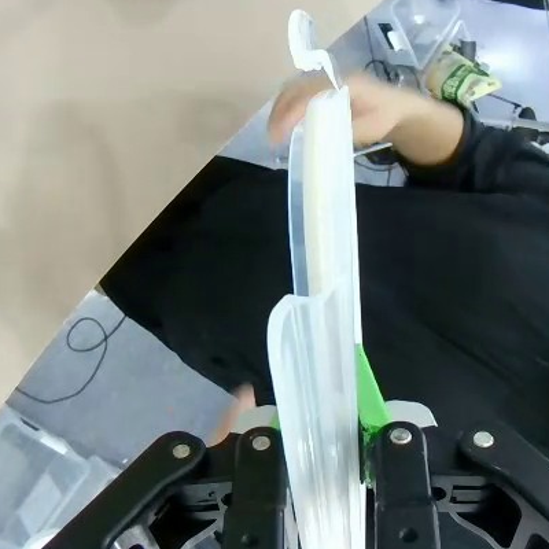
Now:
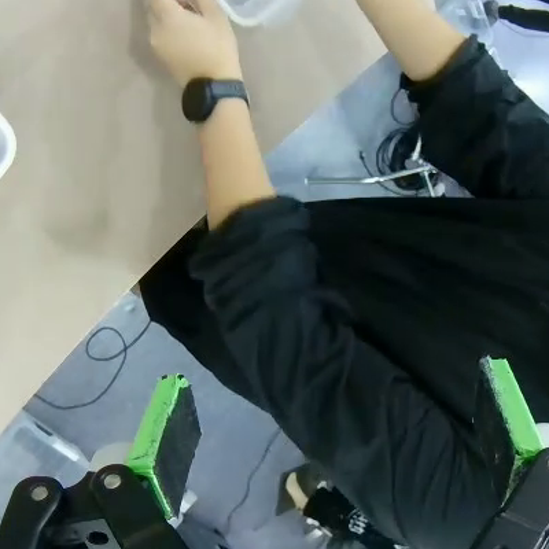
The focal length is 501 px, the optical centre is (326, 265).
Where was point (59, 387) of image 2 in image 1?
[41, 381]
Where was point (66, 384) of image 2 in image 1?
[48, 378]
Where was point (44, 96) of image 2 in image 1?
[10, 86]
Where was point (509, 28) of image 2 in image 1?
[477, 0]
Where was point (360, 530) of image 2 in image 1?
hidden
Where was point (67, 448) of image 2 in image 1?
[55, 441]
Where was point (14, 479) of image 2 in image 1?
[3, 477]
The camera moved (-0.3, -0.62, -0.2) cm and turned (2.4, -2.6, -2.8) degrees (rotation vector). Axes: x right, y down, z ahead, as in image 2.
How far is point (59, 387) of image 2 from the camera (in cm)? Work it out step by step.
Same point in image 1: (41, 381)
Lens distortion: too large to triangulate
Depth ~ 138.9 cm
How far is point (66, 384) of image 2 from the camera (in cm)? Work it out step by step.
Same point in image 1: (48, 378)
Lens distortion: too large to triangulate
Depth ~ 140.1 cm
